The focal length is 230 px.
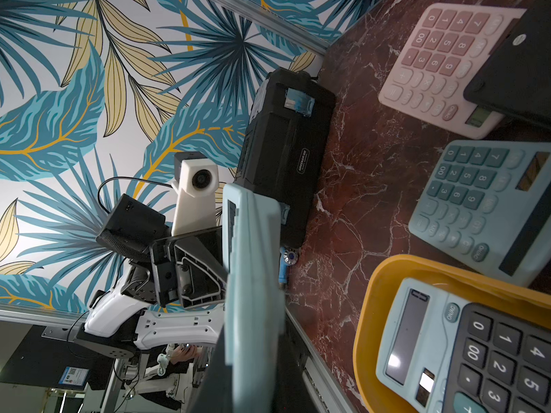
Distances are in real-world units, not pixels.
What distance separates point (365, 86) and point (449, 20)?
0.221 m

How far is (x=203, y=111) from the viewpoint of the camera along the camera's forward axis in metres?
0.714

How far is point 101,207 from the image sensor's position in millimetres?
659

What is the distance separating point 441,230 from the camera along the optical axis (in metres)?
0.285

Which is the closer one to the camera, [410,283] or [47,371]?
[410,283]

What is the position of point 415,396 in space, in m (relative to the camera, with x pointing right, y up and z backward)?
(0.145, -0.185, -0.258)

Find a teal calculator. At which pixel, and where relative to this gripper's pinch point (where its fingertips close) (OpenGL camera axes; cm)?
[504, 207], offset (21.9, 4.9, -13.9)

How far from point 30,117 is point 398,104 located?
2.838 feet

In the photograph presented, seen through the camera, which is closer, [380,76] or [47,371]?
[380,76]

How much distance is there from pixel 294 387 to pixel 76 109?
831 mm

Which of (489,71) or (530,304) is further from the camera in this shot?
(489,71)

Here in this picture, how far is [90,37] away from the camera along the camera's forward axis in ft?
1.927

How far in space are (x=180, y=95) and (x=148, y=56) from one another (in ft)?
0.420

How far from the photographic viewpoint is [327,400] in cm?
40.3

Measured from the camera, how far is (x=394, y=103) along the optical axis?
347mm

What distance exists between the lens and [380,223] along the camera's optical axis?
15.52 inches

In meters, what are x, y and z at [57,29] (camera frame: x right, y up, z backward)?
(-0.579, 0.439, -0.560)

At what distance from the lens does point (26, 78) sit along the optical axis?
1.807 feet
